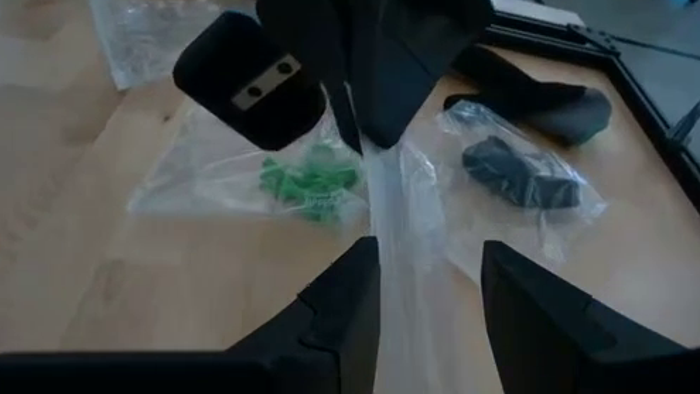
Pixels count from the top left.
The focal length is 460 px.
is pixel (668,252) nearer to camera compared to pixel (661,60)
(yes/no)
Yes.

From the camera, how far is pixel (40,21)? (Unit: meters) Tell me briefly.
0.420 m.

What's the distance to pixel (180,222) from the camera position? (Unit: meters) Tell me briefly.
Approximately 0.299 m.

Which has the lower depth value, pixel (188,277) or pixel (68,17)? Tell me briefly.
Pixel (188,277) is nearer the lens.

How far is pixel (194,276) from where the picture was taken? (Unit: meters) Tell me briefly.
0.276 m, roughly.

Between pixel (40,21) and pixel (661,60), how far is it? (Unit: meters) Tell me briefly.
The distance is about 2.949 m.

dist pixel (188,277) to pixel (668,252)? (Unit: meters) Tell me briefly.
About 0.368 m apart.

